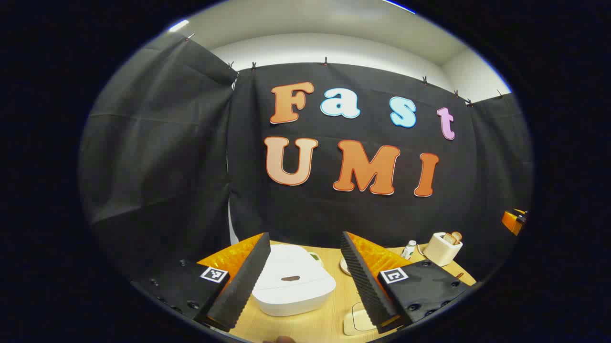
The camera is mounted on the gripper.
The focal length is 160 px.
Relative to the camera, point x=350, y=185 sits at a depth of 78.5 centimetres.
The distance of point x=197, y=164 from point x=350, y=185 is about 86.7 centimetres.
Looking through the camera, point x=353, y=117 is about 81.1 centimetres away.
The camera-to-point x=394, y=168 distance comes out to 73.3 centimetres.
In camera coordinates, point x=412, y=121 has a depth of 73.4 centimetres.
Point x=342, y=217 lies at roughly 79.1 centimetres from the camera.
